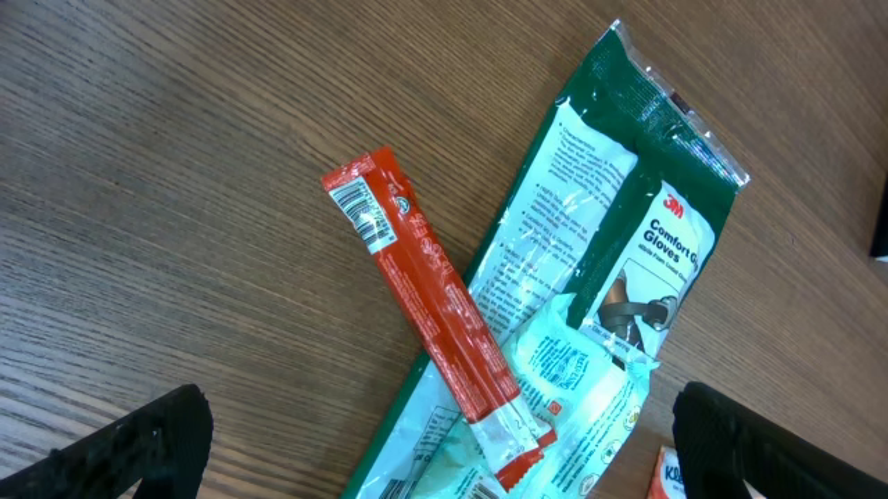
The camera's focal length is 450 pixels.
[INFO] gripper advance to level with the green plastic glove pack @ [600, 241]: 13.8 centimetres
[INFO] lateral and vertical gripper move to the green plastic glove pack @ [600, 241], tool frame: right: 7.9 centimetres, then down: 2.5 centimetres
